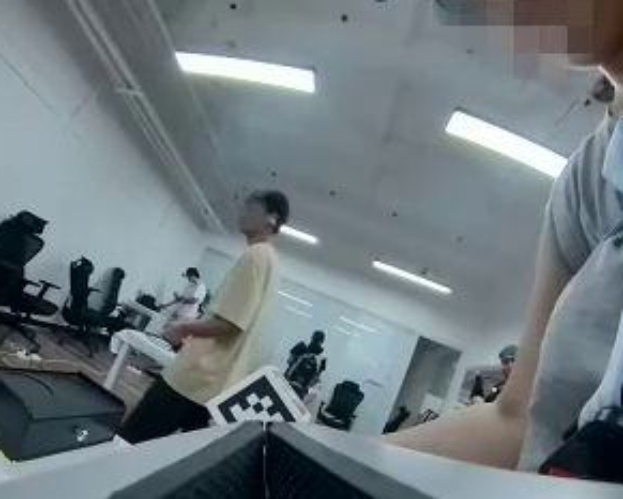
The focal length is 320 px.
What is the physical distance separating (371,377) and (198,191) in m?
4.035

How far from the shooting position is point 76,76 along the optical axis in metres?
2.556

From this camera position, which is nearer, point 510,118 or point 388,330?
point 510,118

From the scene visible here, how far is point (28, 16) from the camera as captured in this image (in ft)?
6.005

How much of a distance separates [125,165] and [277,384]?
429.9cm

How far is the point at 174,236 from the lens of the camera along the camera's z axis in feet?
17.270

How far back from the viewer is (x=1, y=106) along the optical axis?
1.901 m

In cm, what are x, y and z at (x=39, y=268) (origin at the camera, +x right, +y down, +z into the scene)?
(-289.6, 17.6, 274.5)

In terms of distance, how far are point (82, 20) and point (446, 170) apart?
12.831ft

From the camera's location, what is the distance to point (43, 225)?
2306 millimetres

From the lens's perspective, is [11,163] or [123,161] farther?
[123,161]

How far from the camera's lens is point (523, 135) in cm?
185.6

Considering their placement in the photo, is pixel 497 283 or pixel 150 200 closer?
pixel 150 200

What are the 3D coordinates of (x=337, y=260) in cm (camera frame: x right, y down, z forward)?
(45.9, 18.8, 574.6)

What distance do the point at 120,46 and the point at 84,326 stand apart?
3.263 meters

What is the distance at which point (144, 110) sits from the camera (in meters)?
3.174

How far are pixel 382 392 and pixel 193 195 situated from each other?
440.2 cm

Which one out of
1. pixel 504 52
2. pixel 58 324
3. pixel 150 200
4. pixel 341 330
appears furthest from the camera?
pixel 341 330

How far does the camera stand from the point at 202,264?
18.884 feet

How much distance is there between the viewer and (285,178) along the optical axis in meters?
5.216

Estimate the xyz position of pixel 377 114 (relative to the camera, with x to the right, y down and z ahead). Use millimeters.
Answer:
(709, -1403, 3277)

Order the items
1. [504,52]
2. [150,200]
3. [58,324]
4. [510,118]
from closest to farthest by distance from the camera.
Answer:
1. [504,52]
2. [510,118]
3. [58,324]
4. [150,200]

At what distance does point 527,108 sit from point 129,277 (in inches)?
204.87
